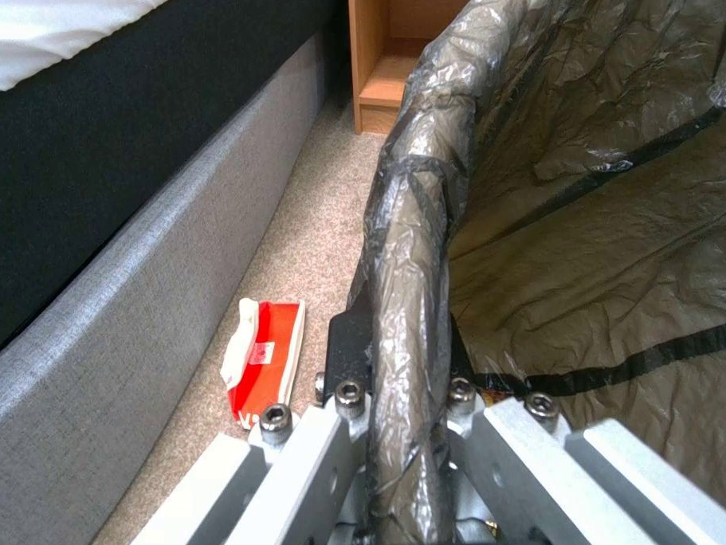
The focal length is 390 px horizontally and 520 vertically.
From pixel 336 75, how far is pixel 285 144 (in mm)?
304

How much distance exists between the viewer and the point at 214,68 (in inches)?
21.05

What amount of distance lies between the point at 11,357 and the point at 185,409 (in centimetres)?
21.1

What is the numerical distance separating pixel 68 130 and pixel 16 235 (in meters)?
0.090

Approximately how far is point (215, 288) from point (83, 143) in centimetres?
23.5

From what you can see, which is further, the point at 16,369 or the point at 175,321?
the point at 175,321

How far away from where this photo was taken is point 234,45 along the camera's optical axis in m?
0.558

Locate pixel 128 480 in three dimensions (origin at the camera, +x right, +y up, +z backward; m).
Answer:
(-0.296, -0.198, -0.481)

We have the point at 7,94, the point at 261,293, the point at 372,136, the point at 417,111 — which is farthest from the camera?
the point at 372,136

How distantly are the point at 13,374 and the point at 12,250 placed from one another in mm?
90

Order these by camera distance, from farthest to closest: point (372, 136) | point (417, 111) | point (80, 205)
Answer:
point (372, 136) > point (80, 205) > point (417, 111)

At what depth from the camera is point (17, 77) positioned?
33.4cm

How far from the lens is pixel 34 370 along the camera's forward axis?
0.373 m

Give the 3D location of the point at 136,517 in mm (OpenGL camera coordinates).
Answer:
(-273, -222, -459)

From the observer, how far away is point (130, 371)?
0.461 meters

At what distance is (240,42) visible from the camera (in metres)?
0.568

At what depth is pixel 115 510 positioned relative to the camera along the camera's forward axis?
18.38 inches

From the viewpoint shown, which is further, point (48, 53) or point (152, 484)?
point (152, 484)

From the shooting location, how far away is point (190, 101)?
0.508m

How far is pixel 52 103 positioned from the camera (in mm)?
361

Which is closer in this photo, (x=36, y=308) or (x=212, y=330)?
(x=36, y=308)

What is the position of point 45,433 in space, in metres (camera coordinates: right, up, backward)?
(-0.320, -0.122, -0.380)

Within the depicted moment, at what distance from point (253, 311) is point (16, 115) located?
0.305m
